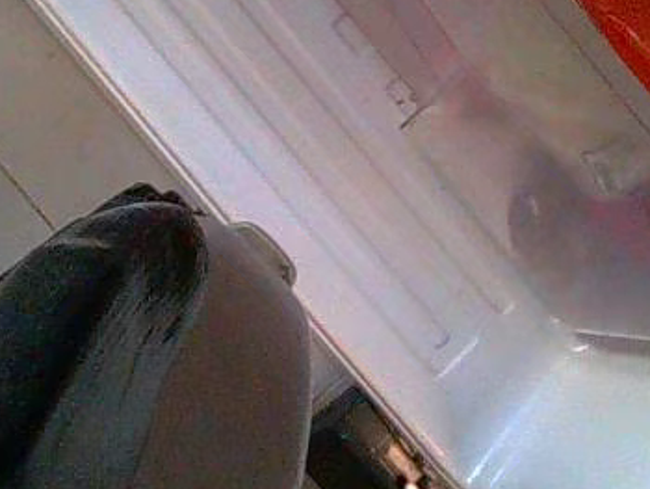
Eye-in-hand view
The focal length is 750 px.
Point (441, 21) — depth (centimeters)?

Approx. 41.1 centimeters.

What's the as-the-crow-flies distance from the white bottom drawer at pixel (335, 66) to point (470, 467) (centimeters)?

Approx. 27.8 centimeters.

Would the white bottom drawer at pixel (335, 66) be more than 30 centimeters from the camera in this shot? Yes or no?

Yes.

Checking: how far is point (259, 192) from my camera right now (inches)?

Approx. 19.6 inches.

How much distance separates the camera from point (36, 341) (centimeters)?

Approx. 6.5 centimeters.

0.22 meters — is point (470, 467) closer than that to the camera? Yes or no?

No.

